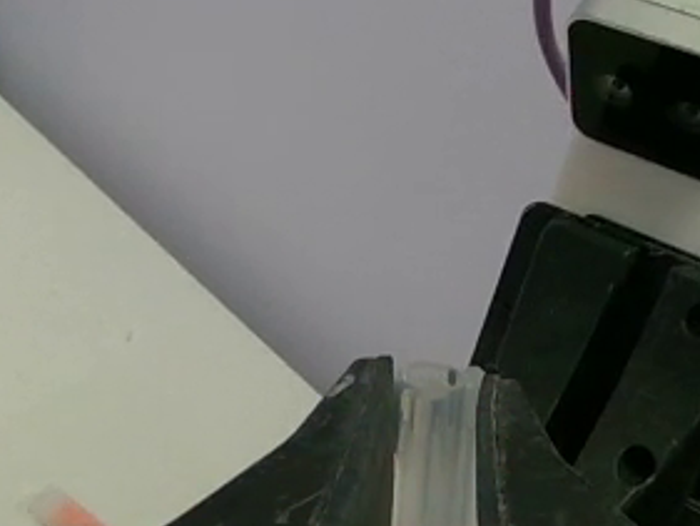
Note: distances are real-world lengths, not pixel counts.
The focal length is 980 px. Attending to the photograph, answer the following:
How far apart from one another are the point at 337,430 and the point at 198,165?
0.83 m

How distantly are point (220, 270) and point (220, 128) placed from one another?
13.2cm

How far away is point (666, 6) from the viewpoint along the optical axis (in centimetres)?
19.8

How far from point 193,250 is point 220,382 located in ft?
0.60

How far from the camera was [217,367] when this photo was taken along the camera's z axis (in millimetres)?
820

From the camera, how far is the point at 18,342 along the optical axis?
0.72 meters

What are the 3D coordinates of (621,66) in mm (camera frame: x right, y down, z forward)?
(58, -42, 205)

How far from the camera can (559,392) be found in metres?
0.20

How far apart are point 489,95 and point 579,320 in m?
0.61

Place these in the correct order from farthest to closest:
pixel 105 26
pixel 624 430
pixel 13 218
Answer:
pixel 105 26 > pixel 13 218 > pixel 624 430

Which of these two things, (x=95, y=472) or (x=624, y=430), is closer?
(x=624, y=430)

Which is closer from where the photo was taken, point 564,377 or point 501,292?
point 564,377

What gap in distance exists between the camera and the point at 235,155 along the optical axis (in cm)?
90.6

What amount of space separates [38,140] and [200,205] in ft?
0.50

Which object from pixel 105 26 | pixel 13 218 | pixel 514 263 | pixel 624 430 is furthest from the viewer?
pixel 105 26

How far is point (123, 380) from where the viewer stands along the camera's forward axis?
0.75 m

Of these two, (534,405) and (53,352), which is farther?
(53,352)

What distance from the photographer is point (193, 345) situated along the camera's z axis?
82.4 centimetres

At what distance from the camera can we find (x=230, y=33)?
0.88 m

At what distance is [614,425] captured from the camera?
0.646 ft

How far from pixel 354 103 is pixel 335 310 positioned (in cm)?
18.7

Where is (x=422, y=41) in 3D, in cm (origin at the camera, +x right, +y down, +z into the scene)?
(6.1, -18.2, 80.6)

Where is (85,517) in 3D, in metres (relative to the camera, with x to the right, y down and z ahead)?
(-0.159, 0.155, 0.617)
